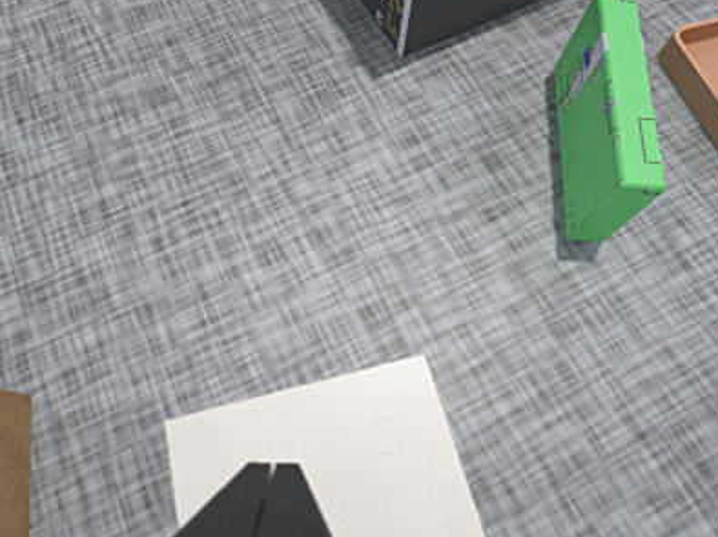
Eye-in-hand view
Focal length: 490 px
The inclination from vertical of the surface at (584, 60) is 0°.
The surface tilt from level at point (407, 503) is 0°.
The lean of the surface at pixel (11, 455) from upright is 0°.
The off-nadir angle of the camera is 22°.
